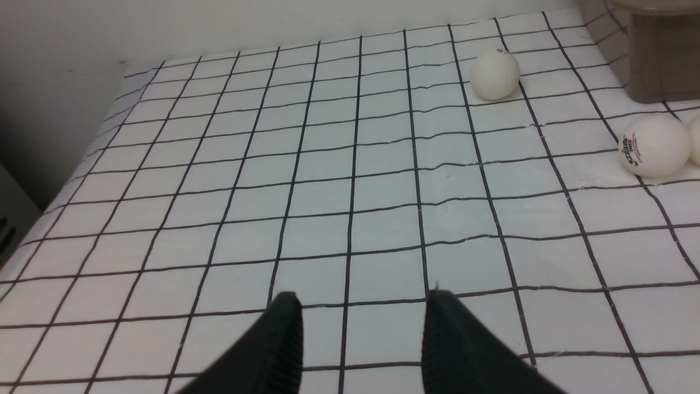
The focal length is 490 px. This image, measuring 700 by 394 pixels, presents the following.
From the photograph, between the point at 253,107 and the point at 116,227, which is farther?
the point at 253,107

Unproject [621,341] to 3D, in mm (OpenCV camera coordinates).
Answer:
(127, 65, 234)

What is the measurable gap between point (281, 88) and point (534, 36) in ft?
0.812

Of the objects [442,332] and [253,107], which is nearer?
[442,332]

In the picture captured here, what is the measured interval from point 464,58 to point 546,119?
12.2 cm

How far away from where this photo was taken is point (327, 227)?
32.2cm

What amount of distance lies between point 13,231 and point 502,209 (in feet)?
2.037

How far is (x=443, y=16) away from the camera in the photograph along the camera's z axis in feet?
1.701

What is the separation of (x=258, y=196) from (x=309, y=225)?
5.4 cm

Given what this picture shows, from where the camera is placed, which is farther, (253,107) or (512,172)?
(253,107)

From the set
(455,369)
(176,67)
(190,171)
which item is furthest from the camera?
(176,67)

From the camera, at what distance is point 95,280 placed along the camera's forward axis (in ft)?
1.040

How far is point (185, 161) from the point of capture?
405mm

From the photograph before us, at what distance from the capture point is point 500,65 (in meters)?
0.387

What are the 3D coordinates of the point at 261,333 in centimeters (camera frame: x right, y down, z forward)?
(-1.7, 2.4, 9.2)

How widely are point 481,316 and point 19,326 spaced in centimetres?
27.1

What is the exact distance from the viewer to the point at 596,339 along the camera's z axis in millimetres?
237

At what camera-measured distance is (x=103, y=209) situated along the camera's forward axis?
0.373 m

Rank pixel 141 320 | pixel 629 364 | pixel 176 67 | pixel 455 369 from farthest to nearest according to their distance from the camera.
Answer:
pixel 176 67, pixel 141 320, pixel 629 364, pixel 455 369

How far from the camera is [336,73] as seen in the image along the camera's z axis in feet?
1.578

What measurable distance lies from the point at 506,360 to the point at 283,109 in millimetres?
386

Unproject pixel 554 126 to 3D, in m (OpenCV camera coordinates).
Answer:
(0.151, -0.057, 0.369)

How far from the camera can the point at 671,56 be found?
33.9 cm
